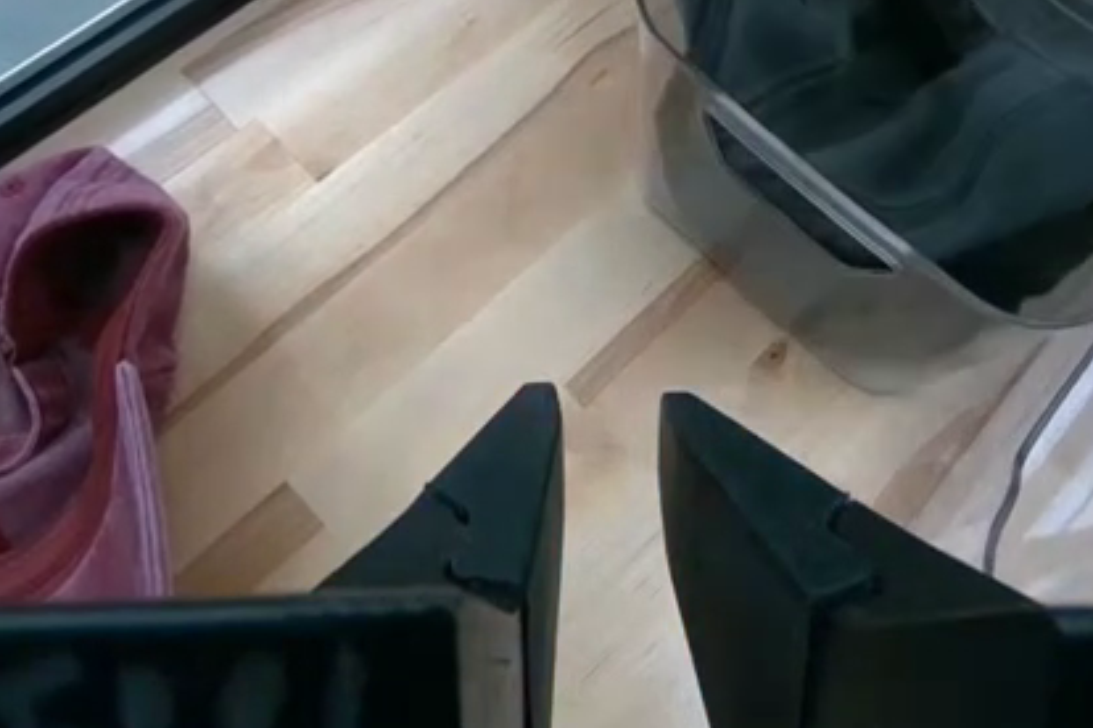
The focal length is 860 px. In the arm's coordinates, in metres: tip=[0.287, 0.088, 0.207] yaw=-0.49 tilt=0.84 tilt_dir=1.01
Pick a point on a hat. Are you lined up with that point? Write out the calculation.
Hat: pixel (933, 59)
Going straight down, the gripper lands at: (527, 611)
Offset right in the image: about 0.153 m
Offset up in the image: about 0.196 m
Image right, in the arm's axes = (cos(yaw), sin(yaw)) = (cos(-0.49), sin(-0.49)) = (0.882, -0.471)
Image up, in the arm's axes = (-sin(yaw), cos(yaw)) = (0.471, 0.882)
Move = offset right * image right + offset up * image up = 0.153 * (0.882, -0.471) + 0.196 * (0.471, 0.882) = (0.227, 0.101) m
Target = tip + move = (0.287, 0.088) + (0.227, 0.101) = (0.514, 0.189) m
Length of the move = sqrt(0.227^2 + 0.101^2) = 0.248 m
Lined up (within 0.02 m)? 0.248 >= 0.02, so no
